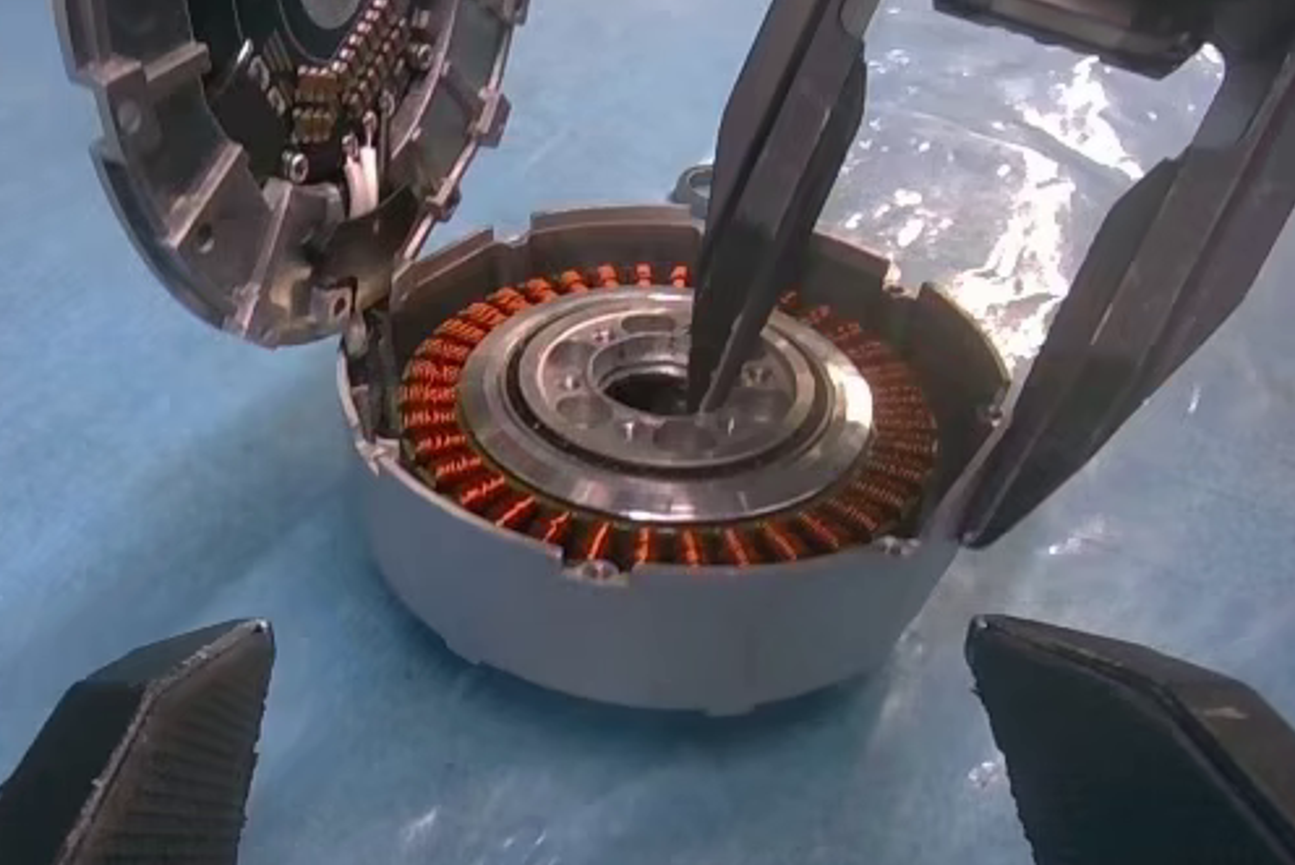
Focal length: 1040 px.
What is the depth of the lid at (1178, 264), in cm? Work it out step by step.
Physical size ≈ 1.7 cm
Edge pixels: (1105, 225), (1241, 297)
Apparent size = √((1241 - 1105)² + (297 - 225)²) = 154 px
Distance from the camera = focal length × physical size / apparent size = 1040 × 1.7 / 154 = 11.5 cm
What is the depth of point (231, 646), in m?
0.093
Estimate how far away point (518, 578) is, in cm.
12.5
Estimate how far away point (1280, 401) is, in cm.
19.8
